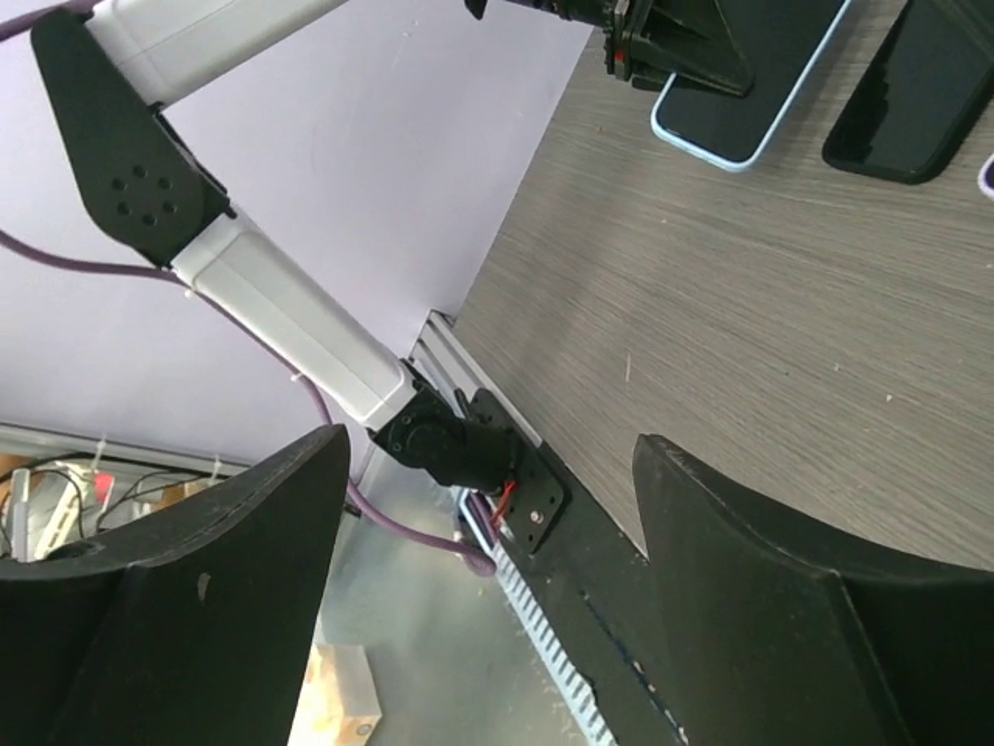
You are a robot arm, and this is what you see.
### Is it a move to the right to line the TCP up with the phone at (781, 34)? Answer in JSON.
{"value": true}

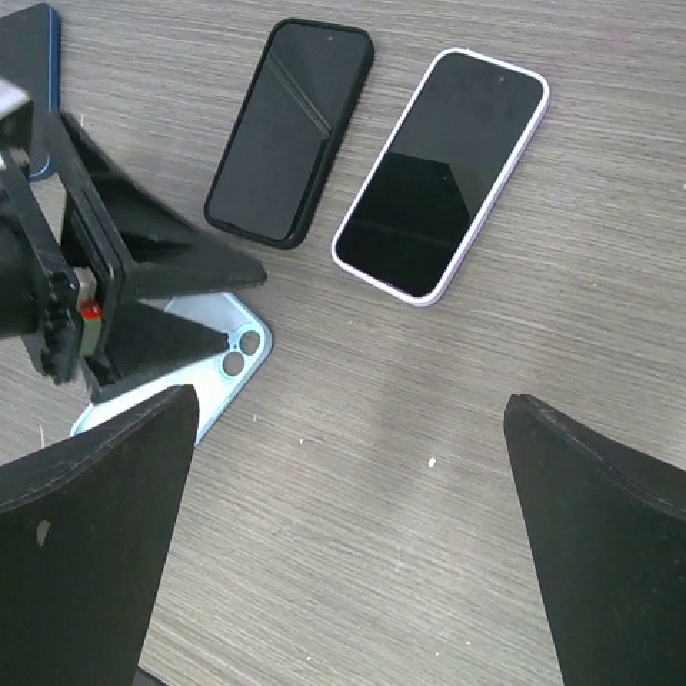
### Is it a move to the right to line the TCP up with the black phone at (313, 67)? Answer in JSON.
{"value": false}

